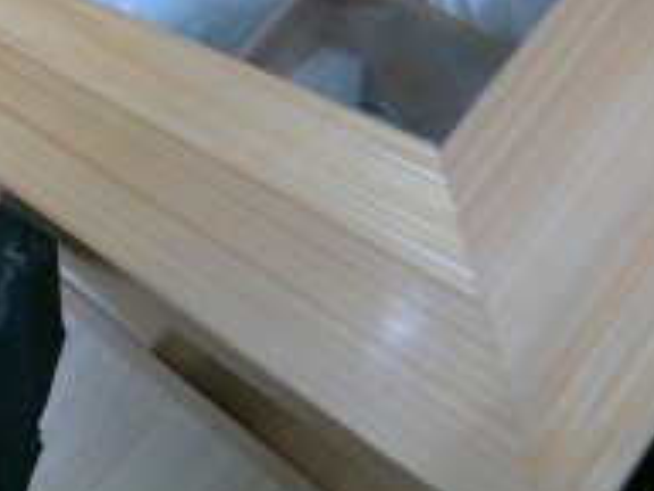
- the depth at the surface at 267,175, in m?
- 0.082m
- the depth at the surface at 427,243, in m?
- 0.077m
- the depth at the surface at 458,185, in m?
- 0.080m
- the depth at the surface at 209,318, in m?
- 0.077m
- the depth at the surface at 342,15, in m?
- 0.150m
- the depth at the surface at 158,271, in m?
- 0.079m
